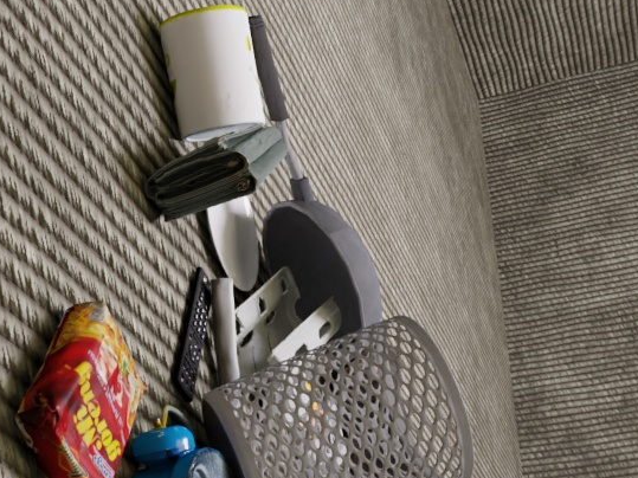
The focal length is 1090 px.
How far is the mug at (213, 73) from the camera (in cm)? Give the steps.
Edge pixels: (199, 7), (225, 134)
True span ≈ 11.9 cm
Span in the image = √((225 - 199)² + (134 - 7)²) = 130 px
Depth = focal length · true span / span in the image = 1090 · 11.9 / 130 = 99.8 cm
